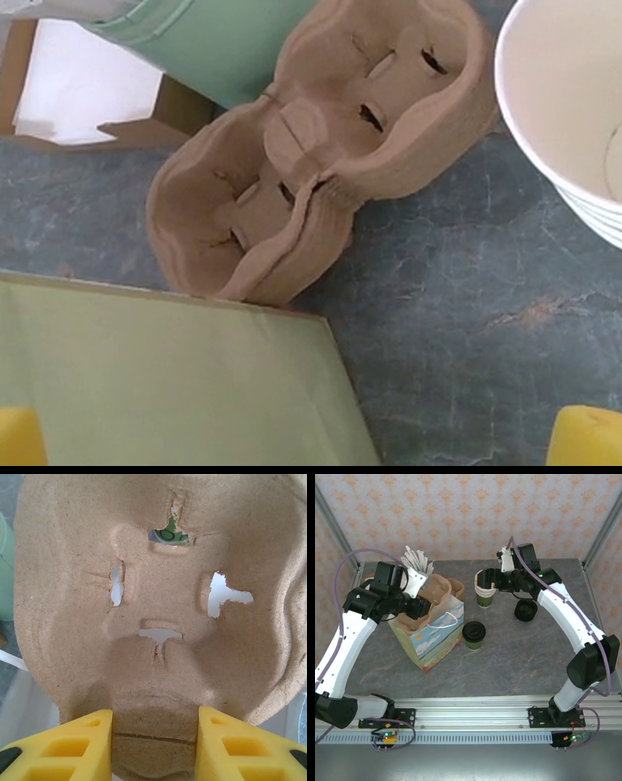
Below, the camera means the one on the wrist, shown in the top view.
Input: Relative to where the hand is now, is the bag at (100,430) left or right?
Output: left
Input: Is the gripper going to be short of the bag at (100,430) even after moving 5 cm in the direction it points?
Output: yes
